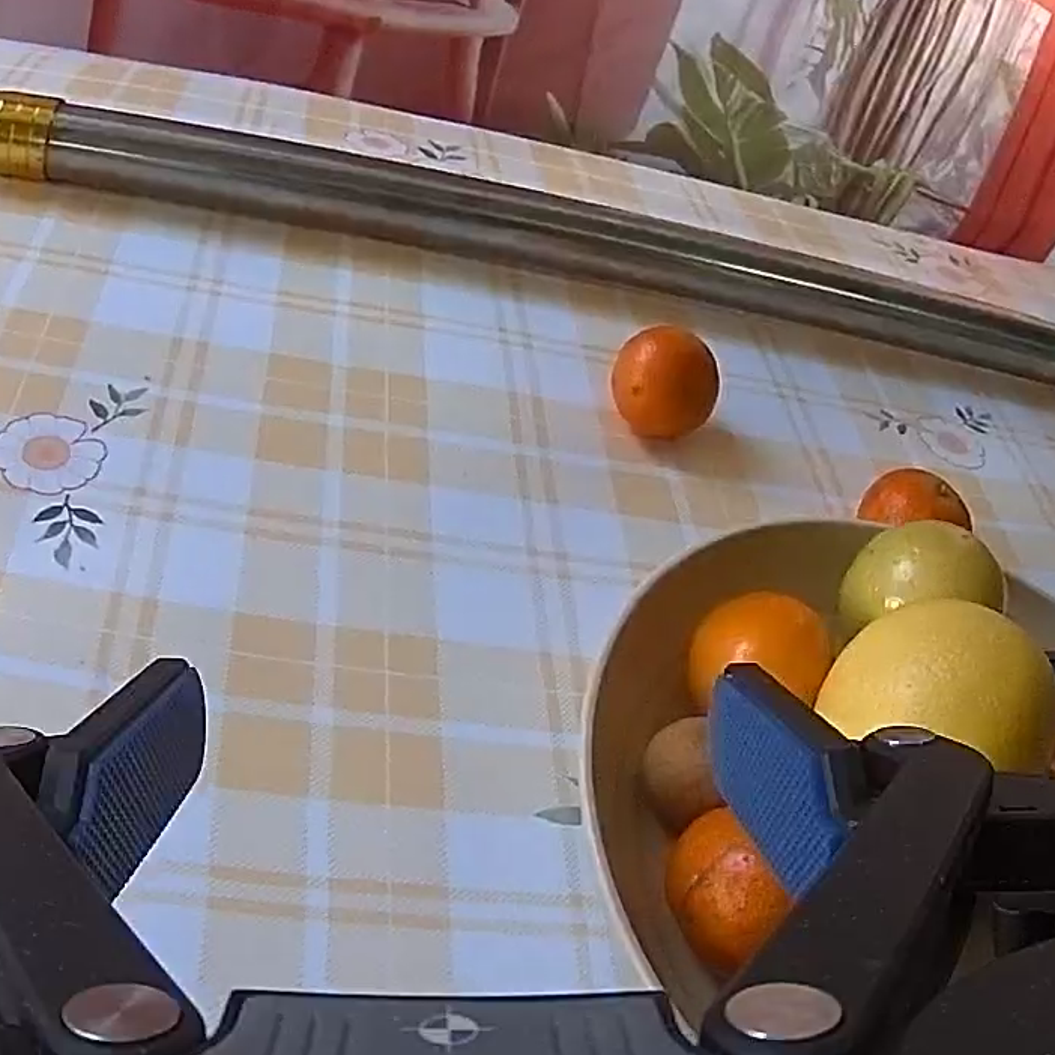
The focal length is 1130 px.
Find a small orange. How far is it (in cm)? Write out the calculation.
Location: (668, 379)
Edges: (665, 326), (665, 439)
Span in pixels = 439 - 326 = 113 px
True span ≈ 3.5 cm
Depth = focal length * true span / span in pixels = 1130 * 3.5 / 113 = 35.0 cm
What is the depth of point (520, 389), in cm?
35.9
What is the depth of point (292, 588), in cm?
27.2
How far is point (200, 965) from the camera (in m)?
0.191
